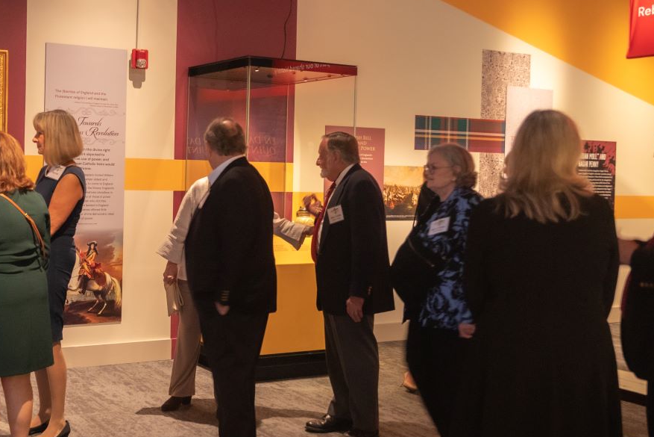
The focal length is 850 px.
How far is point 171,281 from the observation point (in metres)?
4.66

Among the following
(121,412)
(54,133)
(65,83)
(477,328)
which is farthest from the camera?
(65,83)

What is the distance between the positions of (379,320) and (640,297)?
436 cm

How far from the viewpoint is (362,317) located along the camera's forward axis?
4.20 m

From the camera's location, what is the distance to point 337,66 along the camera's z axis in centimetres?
620

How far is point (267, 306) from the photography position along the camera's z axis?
3711 mm

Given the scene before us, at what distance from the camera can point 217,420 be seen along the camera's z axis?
168 inches

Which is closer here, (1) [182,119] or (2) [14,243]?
(2) [14,243]

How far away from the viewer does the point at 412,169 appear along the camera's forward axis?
7552 millimetres

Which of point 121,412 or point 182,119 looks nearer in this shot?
point 121,412

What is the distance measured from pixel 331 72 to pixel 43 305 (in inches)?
138

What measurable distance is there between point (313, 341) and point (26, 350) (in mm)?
3004

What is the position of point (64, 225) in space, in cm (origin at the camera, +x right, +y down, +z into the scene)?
(-126, 4, 394)

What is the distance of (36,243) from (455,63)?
5285 mm

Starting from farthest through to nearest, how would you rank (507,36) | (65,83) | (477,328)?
(507,36) > (65,83) > (477,328)

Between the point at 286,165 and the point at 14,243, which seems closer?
the point at 14,243

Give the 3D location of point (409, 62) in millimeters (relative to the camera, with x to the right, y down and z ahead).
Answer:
(710, -1365, 7468)

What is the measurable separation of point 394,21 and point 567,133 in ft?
16.7

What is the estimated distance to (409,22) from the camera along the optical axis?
7.43m

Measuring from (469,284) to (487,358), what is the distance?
22 centimetres

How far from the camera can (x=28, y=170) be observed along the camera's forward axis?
549 centimetres

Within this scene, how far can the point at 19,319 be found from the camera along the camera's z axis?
10.5 ft

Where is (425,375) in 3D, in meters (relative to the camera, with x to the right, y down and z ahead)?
(0.37, 0.61, 3.40)
